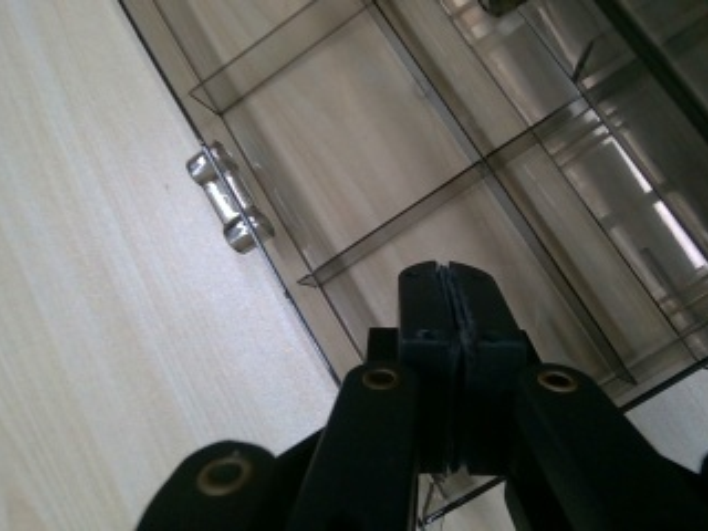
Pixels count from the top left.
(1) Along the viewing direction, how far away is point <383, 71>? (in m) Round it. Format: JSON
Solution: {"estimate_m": 0.16}
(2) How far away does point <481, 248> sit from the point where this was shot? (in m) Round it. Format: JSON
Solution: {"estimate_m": 0.15}
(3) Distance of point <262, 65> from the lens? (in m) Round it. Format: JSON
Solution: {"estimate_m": 0.17}
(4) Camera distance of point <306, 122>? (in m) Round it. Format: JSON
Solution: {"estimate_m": 0.17}
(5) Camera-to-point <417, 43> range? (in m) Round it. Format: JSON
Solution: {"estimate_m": 0.16}
